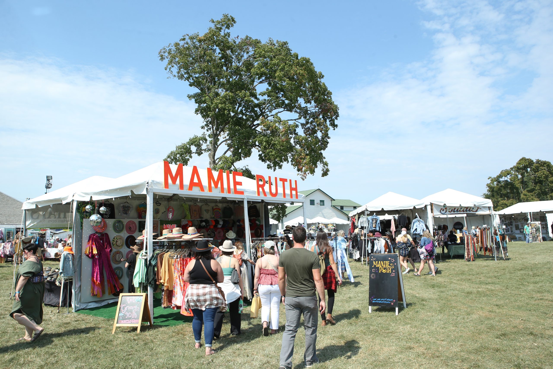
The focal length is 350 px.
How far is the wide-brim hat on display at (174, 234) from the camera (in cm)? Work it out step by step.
Edges: (166, 235), (183, 235)
True size ≈ 33.7 cm
Size in the image = 183 − 166 = 17 px
Depth = focal length × true size ÷ size in the image = 350 × 33.7 ÷ 17 = 693.8 cm
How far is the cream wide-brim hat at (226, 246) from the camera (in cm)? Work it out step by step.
Edges: (218, 247), (235, 247)
True size ≈ 26.6 cm
Size in the image = 235 − 218 = 17 px
Depth = focal length × true size ÷ size in the image = 350 × 26.6 ÷ 17 = 547.6 cm
